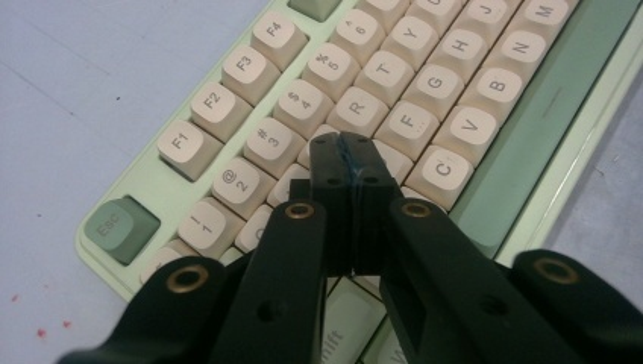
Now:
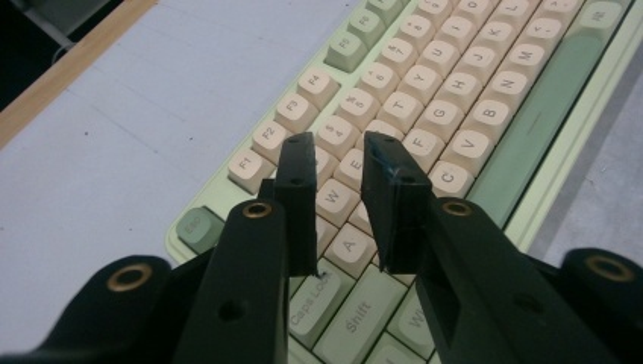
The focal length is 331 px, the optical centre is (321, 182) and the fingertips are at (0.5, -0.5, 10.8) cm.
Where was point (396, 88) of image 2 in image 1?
[380, 46]
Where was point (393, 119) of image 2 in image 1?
[376, 87]
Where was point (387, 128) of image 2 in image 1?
[368, 99]
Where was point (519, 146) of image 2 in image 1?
[532, 130]
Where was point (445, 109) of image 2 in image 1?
[442, 78]
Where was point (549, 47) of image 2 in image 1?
[572, 2]
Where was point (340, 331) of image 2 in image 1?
out of view
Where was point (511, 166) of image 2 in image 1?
[522, 156]
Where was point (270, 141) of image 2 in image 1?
[214, 112]
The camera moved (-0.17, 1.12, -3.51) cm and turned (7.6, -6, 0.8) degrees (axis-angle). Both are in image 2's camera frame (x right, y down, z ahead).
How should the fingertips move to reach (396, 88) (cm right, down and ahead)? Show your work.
In image 1: (380, 46)
Lens distortion: small
Corrected for the turn = (380, 46) rotated by (-7.6, 6, -0.8) degrees = (412, 91)
Shift in x = 412 - 396 = 16 px
Pixels from centre = 412 - 321 = 91 px
Depth = (focal length * move right - pixels from centre * move ahead) / shift = (331 * (-0.17) - 91 * (-3.51)) / 16 = (-56.27 - (-319.41)) / 16 = 263.14 / 16 = 16.4 cm
Right of the camera = (x - centre x) * depth / focal length = (396 - 321) * 16.4 / 331 = 3.7 cm
Down from the camera = (y - centre y) * depth / focal length = (88 - 182) * 16.4 / 331 = -4.7 cm
Offset = (right, down, depth) - fingertips = (3.7, -4.7, 16.4) - (0.5, -0.5, 10.8) = (3.2, -4.2, 5.6) cm
Between the fingers? no
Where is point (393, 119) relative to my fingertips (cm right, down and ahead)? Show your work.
In image 1: (376, 87)
Lens distortion: small
Corrected for the turn = (376, 87) rotated by (-7.6, 6, -0.8) degrees = (409, 130)
Shift in x = 409 - 393 = 16 px
Pixels from centre = 409 - 321 = 88 px
Depth = (focal length * move right - pixels from centre * move ahead) / shift = (331 * (-0.17) - 88 * (-3.51)) / 16 = (-56.27 - (-308.88)) / 16 = 252.61 / 16 = 15.8 cm
Right of the camera = (x - centre x) * depth / focal length = (393 - 321) * 15.8 / 331 = 3.4 cm
Down from the camera = (y - centre y) * depth / focal length = (119 - 182) * 15.8 / 331 = -3.0 cm
Offset = (right, down, depth) - fingertips = (3.4, -3.0, 15.8) - (0.5, -0.5, 10.8) = (2.9, -2.5, 5.0) cm
Between the fingers? no
